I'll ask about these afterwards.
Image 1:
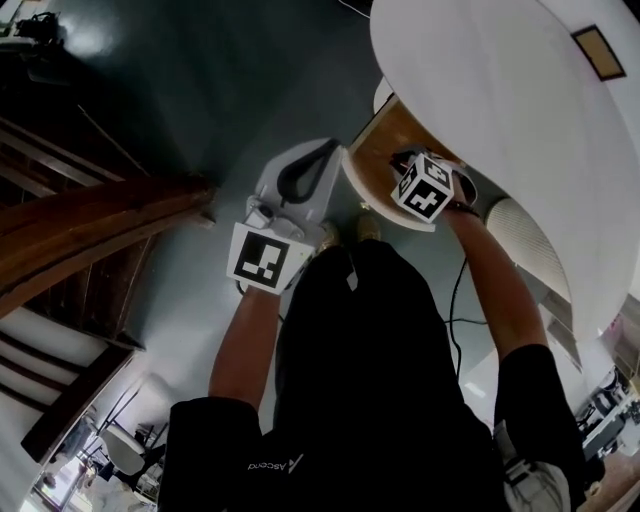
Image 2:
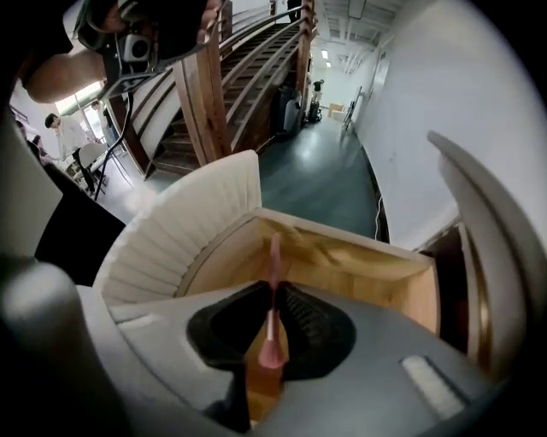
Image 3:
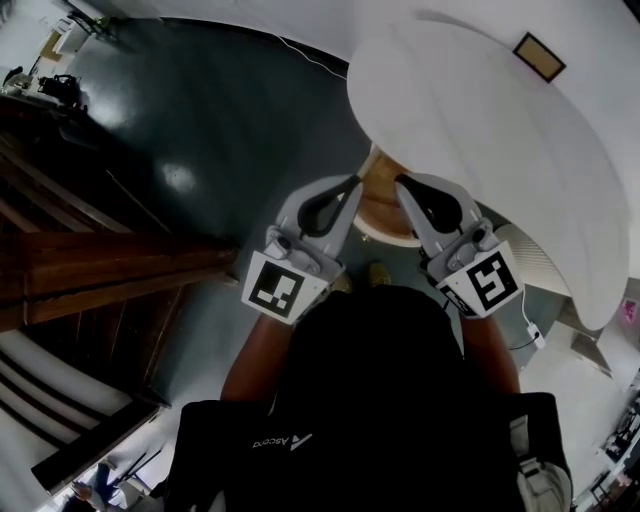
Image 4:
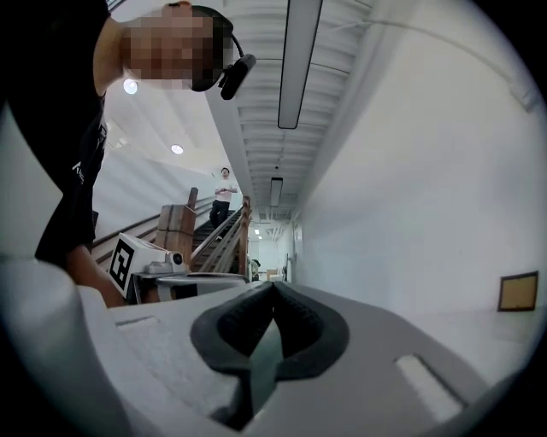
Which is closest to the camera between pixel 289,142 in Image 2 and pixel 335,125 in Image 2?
pixel 289,142 in Image 2

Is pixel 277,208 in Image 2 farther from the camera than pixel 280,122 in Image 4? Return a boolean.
false

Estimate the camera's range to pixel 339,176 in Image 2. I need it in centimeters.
140

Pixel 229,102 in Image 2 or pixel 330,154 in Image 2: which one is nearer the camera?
pixel 229,102 in Image 2

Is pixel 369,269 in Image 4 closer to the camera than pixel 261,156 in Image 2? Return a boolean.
true

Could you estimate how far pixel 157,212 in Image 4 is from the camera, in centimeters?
208

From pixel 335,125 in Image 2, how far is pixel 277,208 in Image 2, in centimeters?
330

